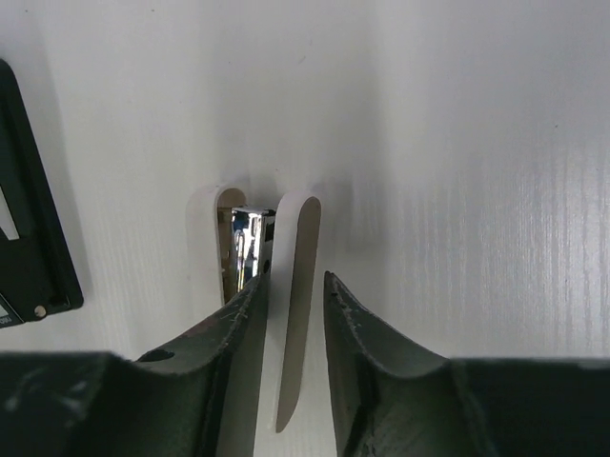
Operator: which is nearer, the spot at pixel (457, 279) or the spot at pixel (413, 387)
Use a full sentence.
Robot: Comparing the spot at pixel (457, 279) and the spot at pixel (413, 387), the smaller distance from the camera belongs to the spot at pixel (413, 387).
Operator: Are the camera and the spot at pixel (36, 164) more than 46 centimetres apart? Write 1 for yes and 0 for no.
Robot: 0
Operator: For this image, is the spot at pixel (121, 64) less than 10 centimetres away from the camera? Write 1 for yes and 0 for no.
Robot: 0
